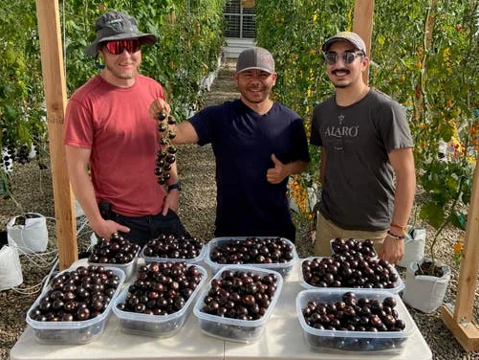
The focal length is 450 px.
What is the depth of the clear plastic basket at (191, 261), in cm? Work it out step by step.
Edges: (140, 256), (206, 255)
Physical size ≈ 29.8 cm
Apparent size = √((206 − 140)² + (256 − 255)²) = 66 px
Distance from the camera = focal length × physical size / apparent size = 450 × 29.8 / 66 = 203.2 cm
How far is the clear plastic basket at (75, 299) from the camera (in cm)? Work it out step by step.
Edges: (27, 324), (124, 272)
Physical size ≈ 39.1 cm
Apparent size = √((124 − 27)² + (324 − 272)²) = 110 px
Distance from the camera = focal length × physical size / apparent size = 450 × 39.1 / 110 = 160.0 cm
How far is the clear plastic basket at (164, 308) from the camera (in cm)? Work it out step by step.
Edges: (122, 330), (205, 269)
Physical size ≈ 38.0 cm
Apparent size = √((205 − 122)² + (330 − 269)²) = 103 px
Distance from the camera = focal length × physical size / apparent size = 450 × 38.0 / 103 = 166.0 cm
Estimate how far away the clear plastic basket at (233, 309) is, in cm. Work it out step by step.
Edges: (195, 304), (276, 304)
Physical size ≈ 29.8 cm
Apparent size = 276 − 195 = 81 px
Distance from the camera = focal length × physical size / apparent size = 450 × 29.8 / 81 = 165.6 cm
